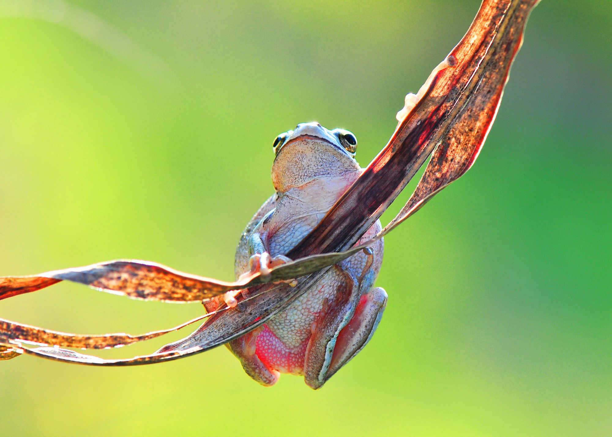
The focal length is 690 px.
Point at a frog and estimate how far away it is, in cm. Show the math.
Position in the image: (334, 292)
Opposite edges: (305, 382), (314, 121)
Span in pixels = sqrt((314 - 305)**2 + (382 - 121)**2) = 261 px
True span ~ 3.7 cm
Distance = focal length * true span / span in pixels = 690 * 3.7 / 261 = 9.8 cm
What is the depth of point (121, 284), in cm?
7.4
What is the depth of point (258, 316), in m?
0.085
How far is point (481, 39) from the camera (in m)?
0.084
